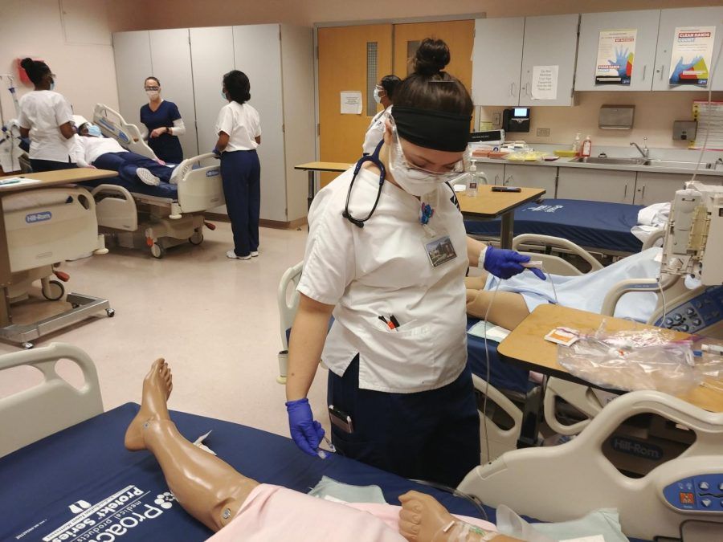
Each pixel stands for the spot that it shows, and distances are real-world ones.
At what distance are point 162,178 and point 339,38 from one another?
249 cm

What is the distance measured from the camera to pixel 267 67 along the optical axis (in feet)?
19.5

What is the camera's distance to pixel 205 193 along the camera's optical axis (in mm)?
5203

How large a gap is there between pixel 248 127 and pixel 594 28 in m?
3.05

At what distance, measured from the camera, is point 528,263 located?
1.73 metres

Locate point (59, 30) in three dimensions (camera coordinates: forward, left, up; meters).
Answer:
(6.18, 3.18, 2.54)

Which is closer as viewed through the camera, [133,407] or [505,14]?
[133,407]

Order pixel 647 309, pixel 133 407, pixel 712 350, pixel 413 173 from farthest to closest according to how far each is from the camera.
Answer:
pixel 647 309 > pixel 133 407 > pixel 712 350 > pixel 413 173

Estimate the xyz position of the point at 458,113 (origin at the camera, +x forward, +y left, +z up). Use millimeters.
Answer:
(1309, -217, 352)

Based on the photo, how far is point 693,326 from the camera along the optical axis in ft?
6.28

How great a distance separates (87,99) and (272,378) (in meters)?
4.95

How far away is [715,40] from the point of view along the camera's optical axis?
15.1 feet

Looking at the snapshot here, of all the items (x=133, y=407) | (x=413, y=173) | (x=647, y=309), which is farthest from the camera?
(x=647, y=309)

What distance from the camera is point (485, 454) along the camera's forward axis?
2.26m

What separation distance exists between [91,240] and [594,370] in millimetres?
3333

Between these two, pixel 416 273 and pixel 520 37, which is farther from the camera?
pixel 520 37

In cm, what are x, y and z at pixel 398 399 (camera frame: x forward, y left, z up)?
(147, -9, -32)

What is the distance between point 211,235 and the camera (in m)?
6.28

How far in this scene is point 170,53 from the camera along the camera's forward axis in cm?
638

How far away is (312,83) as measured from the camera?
647cm

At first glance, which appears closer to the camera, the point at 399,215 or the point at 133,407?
the point at 399,215

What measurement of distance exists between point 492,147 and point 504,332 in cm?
374

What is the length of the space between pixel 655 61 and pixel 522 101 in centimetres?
111
